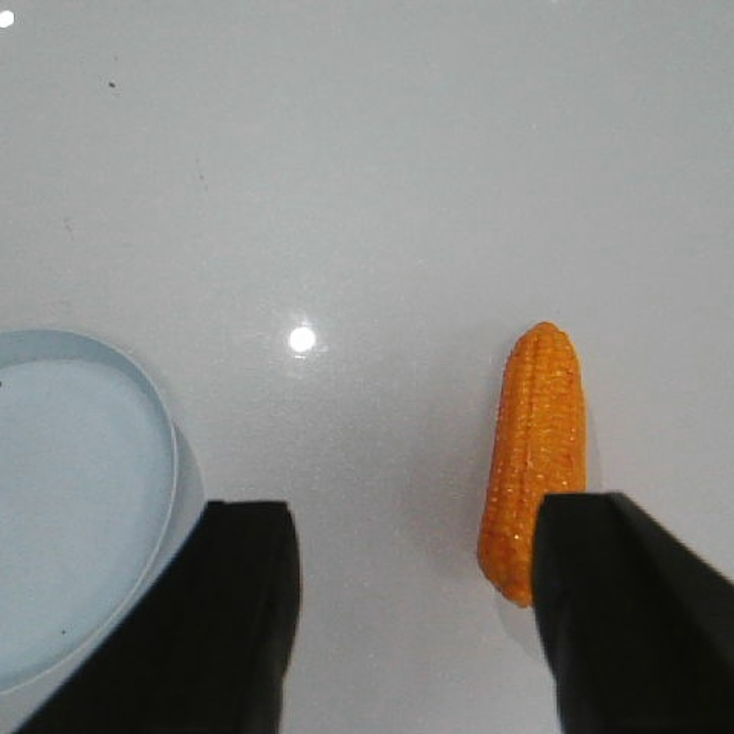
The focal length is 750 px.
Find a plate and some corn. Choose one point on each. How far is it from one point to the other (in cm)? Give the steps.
Plate: pixel (29, 505), depth ≈ 38.1 cm
Corn: pixel (532, 459), depth ≈ 33.2 cm
Offset across the image ≈ 24.6 cm
Depth offset = 38.1 - 33.2 = 4.9 cm
Distance = sqrt(offset across the image^2 + depth offset^2) = sqrt(24.6^2 + 4.9^2) = 25.1 cm
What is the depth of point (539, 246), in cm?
43.2
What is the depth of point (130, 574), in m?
0.362
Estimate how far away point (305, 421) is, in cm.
39.3
